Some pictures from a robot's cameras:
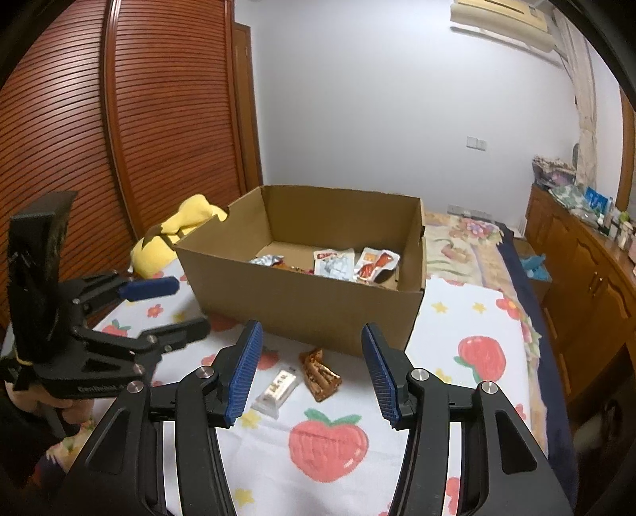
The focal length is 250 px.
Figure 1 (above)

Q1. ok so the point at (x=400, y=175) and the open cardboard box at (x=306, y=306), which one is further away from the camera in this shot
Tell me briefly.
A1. The point at (x=400, y=175), by depth.

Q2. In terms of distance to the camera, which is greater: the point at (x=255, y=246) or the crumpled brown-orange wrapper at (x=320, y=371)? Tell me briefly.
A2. the point at (x=255, y=246)

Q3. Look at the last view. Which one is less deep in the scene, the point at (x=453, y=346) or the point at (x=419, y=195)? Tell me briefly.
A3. The closer one is the point at (x=453, y=346).

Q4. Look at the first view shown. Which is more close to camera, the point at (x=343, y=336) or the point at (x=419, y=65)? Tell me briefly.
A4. The point at (x=343, y=336), it seems.

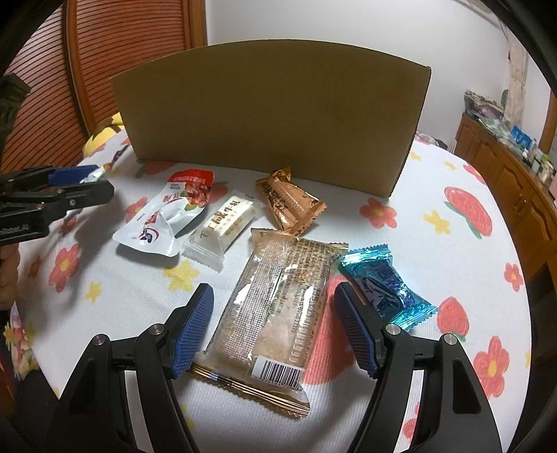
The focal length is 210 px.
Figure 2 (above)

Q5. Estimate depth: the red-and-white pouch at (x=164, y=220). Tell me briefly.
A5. Looks like 138 millimetres.

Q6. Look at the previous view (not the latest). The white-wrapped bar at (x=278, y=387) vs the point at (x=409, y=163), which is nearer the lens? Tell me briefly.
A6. It's the white-wrapped bar at (x=278, y=387).

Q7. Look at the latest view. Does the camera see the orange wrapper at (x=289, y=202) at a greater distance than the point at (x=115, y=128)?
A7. no

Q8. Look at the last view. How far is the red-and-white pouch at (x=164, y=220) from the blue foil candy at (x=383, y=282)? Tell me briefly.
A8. The distance is about 144 millimetres.

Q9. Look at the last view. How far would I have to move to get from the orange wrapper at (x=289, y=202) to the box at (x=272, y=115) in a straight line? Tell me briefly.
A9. Around 68 millimetres.

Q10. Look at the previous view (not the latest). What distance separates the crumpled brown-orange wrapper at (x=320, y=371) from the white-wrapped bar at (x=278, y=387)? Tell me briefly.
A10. About 47 millimetres apart.

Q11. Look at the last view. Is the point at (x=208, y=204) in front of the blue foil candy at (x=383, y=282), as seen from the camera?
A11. no

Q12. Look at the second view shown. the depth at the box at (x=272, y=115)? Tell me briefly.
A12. 143 millimetres, roughly.

